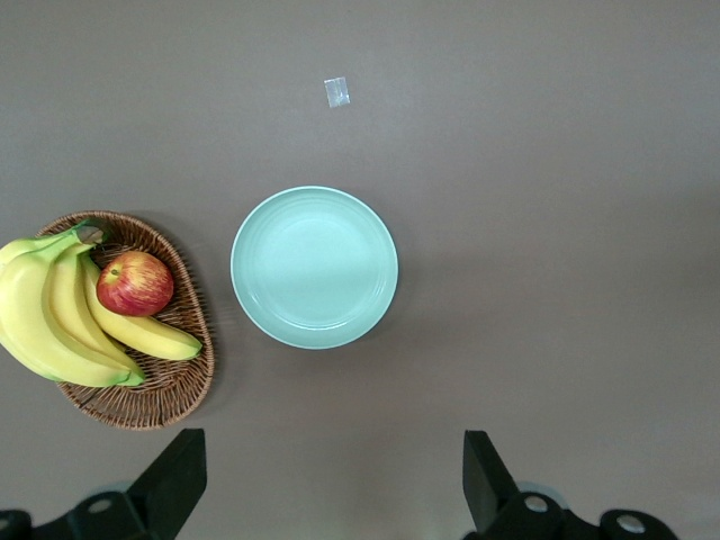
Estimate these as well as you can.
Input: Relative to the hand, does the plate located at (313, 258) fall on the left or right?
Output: left
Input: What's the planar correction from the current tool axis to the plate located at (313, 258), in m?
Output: left 0.052, then up 0.050
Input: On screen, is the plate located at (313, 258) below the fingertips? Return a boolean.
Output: False
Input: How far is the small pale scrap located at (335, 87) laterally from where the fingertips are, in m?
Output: left 0.022
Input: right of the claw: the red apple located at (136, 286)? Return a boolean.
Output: False
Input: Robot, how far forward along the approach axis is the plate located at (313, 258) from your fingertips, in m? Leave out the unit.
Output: 0.378
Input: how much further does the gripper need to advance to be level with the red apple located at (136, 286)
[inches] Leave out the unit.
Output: 12.2
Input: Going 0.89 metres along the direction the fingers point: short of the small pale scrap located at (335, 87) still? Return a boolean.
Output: False
